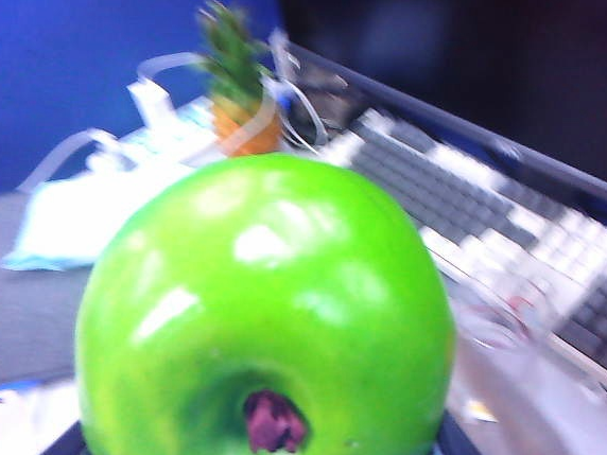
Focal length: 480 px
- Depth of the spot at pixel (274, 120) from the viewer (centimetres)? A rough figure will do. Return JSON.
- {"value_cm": 66}
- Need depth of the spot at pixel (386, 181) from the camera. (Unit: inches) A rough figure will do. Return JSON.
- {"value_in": 24}
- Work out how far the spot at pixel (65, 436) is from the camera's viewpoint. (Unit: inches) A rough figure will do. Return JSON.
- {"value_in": 3}
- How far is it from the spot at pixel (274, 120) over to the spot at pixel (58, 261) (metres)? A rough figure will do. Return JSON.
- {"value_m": 0.32}
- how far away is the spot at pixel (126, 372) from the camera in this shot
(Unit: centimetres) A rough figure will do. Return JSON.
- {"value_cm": 7}
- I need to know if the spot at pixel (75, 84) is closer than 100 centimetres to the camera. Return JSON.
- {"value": true}
